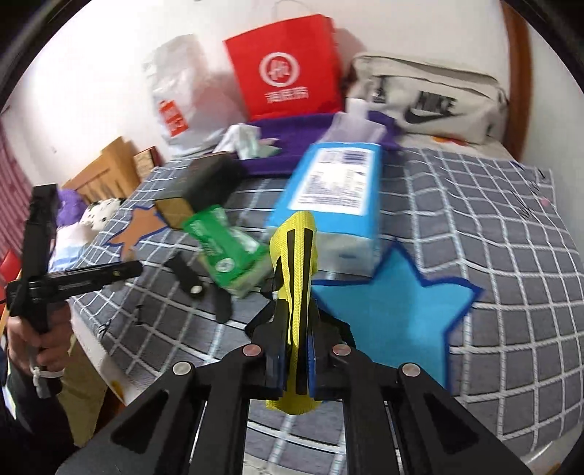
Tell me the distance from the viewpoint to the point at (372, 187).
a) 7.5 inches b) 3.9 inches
a
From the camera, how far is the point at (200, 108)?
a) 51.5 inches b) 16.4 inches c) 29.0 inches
b
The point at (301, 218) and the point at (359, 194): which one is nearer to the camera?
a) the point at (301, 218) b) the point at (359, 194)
a
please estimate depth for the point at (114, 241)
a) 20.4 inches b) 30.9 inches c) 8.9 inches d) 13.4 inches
d
